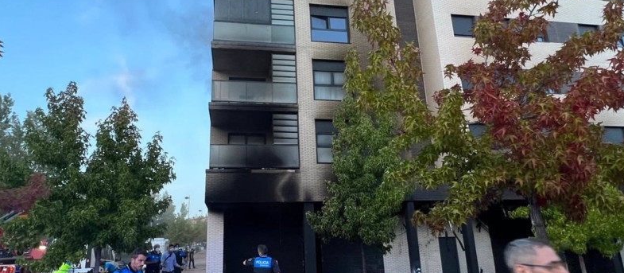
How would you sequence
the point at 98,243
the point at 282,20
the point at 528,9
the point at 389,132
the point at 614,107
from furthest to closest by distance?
the point at 282,20, the point at 389,132, the point at 98,243, the point at 528,9, the point at 614,107

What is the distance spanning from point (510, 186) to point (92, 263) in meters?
22.7

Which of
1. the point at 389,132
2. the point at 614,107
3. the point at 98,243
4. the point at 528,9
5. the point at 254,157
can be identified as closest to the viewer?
the point at 614,107

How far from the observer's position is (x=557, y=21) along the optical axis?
20.9 metres

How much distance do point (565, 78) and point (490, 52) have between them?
4.67 ft

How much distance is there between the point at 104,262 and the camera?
60.2 ft

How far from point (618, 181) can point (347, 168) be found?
649cm

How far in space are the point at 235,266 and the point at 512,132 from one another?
14907mm

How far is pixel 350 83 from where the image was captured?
864 centimetres

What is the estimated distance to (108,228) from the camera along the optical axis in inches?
391

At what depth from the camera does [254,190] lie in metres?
15.5

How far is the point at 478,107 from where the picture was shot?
19.5 feet

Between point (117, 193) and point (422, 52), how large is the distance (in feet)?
52.9

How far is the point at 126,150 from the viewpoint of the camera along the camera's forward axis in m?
10.8

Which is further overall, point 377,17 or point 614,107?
point 377,17

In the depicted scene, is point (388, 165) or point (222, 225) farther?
point (222, 225)

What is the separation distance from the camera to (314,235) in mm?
15869

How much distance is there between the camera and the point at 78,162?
10173 mm

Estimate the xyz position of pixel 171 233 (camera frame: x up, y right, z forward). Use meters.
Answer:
(-15.35, -22.33, 59.57)

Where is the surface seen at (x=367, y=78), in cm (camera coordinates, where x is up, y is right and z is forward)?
(119, 113, 803)

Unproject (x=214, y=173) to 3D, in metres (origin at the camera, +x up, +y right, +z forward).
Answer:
(-1.49, -3.98, 15.38)

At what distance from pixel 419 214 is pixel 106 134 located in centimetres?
871

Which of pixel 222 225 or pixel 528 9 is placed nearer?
pixel 528 9
